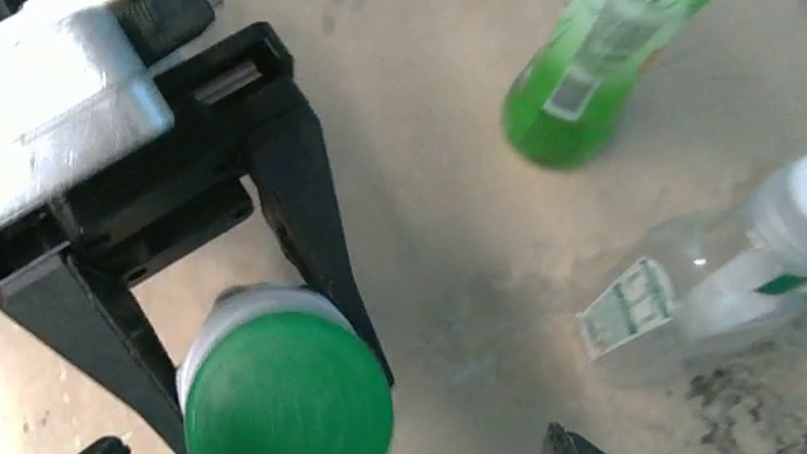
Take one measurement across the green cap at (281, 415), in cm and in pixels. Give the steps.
Actual span ~ 3.8 cm
Opposite edges: (185, 415), (391, 415)
Span in pixels = 391 - 185 = 206 px
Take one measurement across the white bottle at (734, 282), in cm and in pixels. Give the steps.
Actual span ~ 6.4 cm
Opposite edges: (699, 213), (762, 338)
Span in pixels = sqrt((762 - 699)**2 + (338 - 213)**2) = 140 px
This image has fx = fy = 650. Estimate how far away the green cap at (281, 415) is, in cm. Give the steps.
Distance from the camera = focal length * actual span / span in pixels = 650 * 3.8 / 206 = 12.0 cm
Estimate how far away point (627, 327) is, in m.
0.316
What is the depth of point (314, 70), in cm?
44.0
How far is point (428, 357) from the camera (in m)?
0.357
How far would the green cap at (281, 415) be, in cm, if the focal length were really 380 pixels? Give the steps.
Distance from the camera = focal length * actual span / span in pixels = 380 * 3.8 / 206 = 7.0 cm
